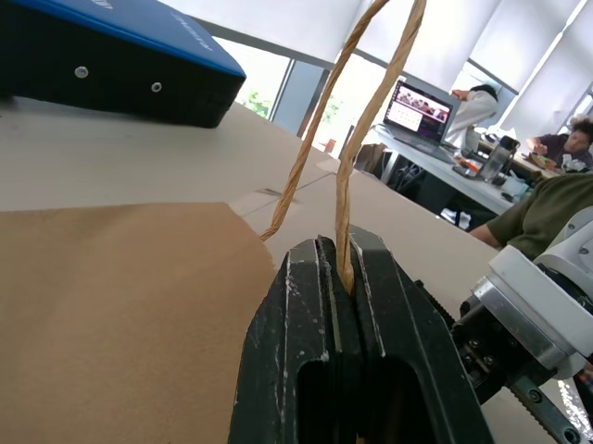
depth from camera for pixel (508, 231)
40.7 inches, roughly.
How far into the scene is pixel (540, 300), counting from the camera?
It's 6.4 inches away.
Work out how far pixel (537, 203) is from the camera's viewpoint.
It's about 38.9 inches away.
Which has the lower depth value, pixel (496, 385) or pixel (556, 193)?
Pixel (496, 385), I think.
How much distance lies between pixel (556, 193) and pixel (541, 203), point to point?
The distance is about 1.7 inches.
